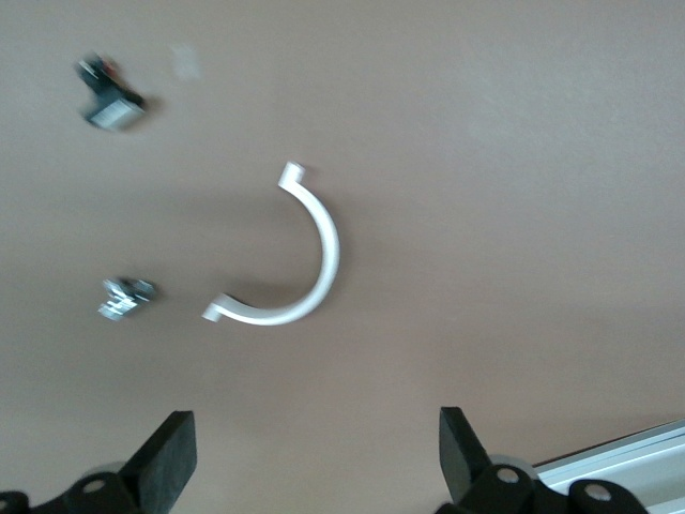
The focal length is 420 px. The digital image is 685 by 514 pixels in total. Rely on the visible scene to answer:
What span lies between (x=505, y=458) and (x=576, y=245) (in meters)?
0.256

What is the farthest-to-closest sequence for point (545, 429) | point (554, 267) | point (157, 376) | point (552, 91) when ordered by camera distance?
point (157, 376) → point (545, 429) → point (554, 267) → point (552, 91)

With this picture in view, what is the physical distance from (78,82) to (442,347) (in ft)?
1.539

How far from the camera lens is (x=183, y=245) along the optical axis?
0.453m

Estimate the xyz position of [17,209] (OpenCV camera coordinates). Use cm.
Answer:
(-37.1, -5.9, 46.4)

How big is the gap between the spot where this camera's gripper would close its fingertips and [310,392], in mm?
332

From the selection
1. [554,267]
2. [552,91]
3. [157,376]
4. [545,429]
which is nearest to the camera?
[552,91]

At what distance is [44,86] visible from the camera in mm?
425

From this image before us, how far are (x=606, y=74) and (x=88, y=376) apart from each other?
650mm

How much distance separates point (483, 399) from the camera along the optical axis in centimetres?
46.0

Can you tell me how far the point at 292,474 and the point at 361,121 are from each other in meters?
0.424

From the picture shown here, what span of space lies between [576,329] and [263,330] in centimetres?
33.4

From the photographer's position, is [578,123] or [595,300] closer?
[578,123]

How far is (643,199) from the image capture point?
38.8 centimetres

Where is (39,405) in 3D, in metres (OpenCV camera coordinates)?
(-0.396, 0.185, 0.531)

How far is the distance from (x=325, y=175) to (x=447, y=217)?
0.424 ft

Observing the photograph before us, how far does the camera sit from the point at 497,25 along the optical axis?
0.366 metres

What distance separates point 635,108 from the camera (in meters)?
0.370

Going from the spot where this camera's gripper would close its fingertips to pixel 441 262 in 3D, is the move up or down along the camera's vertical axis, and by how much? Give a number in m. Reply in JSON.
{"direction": "up", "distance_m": 0.061}

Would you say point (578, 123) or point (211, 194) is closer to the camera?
point (578, 123)

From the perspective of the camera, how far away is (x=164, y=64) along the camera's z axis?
1.333 ft

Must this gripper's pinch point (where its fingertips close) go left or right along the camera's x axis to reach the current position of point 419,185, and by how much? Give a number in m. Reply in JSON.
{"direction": "right", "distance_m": 0.082}

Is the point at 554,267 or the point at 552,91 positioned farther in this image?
the point at 554,267

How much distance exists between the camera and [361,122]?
1.312ft

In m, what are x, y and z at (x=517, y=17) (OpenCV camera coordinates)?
(0.151, -0.215, 0.363)

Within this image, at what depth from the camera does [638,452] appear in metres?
0.433

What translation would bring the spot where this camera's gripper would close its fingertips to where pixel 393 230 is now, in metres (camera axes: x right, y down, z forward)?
(0.059, -0.094, 0.259)
